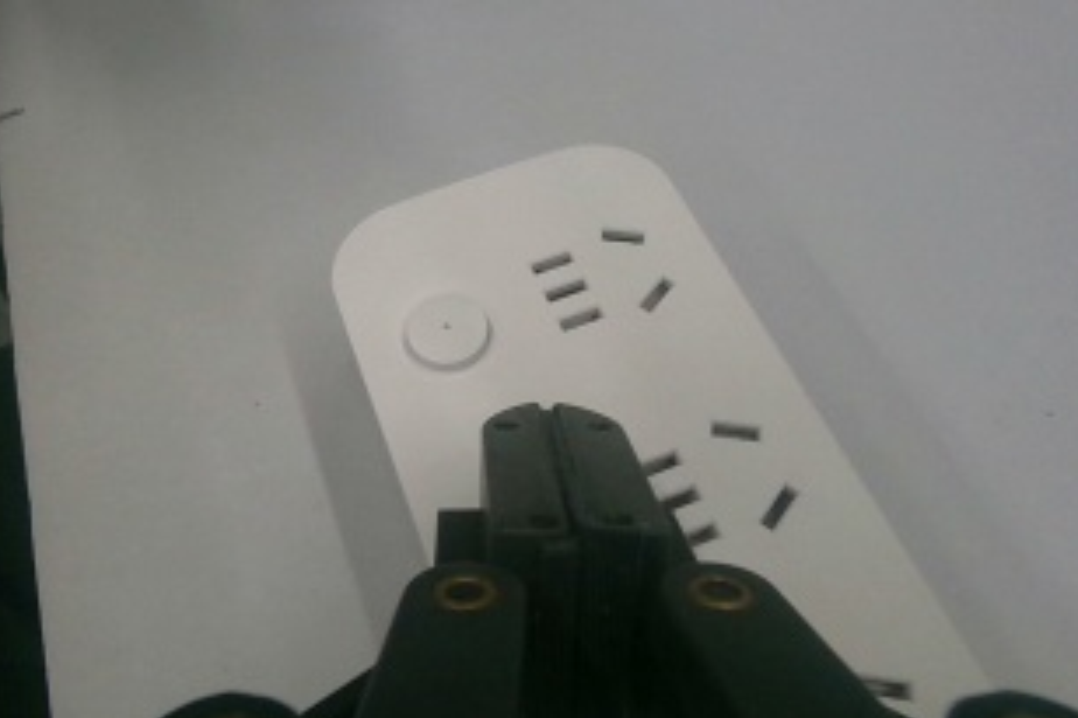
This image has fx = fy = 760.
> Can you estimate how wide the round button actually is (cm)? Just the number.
1.5
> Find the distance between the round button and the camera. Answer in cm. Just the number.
13.3
